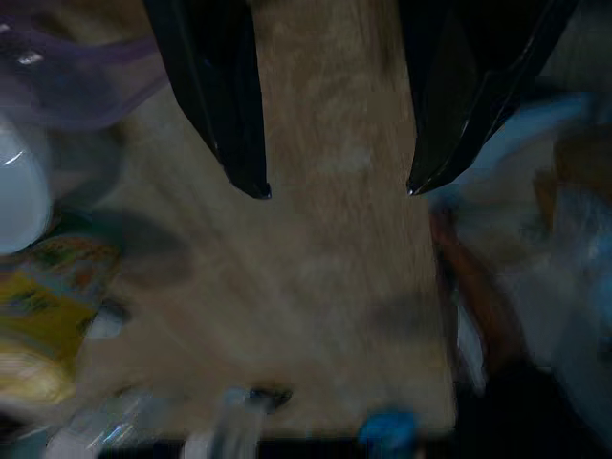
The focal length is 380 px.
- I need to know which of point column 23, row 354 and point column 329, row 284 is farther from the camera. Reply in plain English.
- Point column 329, row 284, it's more distant.
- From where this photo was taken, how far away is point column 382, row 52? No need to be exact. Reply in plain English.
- 183 mm.
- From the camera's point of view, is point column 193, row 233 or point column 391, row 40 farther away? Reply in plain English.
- Farther: point column 193, row 233
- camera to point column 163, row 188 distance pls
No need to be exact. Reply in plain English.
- I'd say 255 mm.
